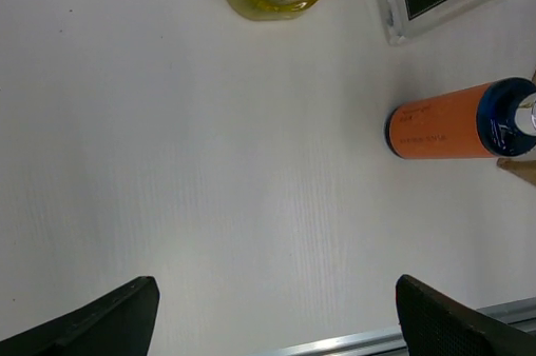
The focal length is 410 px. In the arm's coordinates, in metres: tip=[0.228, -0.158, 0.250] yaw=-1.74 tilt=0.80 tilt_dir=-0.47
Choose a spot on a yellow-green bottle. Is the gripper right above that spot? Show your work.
Yellow-green bottle: at (259, 0)
Spot straight below the gripper: (200, 227)
Gap right in the picture ≈ 0.044 m
Gap up in the picture ≈ 0.182 m
Picture right, in the arm's axes = (cos(yaw), sin(yaw)) = (cos(-1.74), sin(-1.74)) = (-0.168, -0.986)
Picture up, in the arm's axes = (-sin(yaw), cos(yaw)) = (0.986, -0.168)
Move = gap right × picture right + gap up × picture up = 0.044 × (-0.168, -0.986) + 0.182 × (0.986, -0.168) = (0.172, -0.074) m
Target = tip + move = (0.228, -0.158) + (0.172, -0.074) = (0.400, -0.232) m
Length of the move = √(0.172² + (-0.074)²) = 0.187 m
Lined up (within 0.02 m)? 0.187 ≥ 0.02, so no
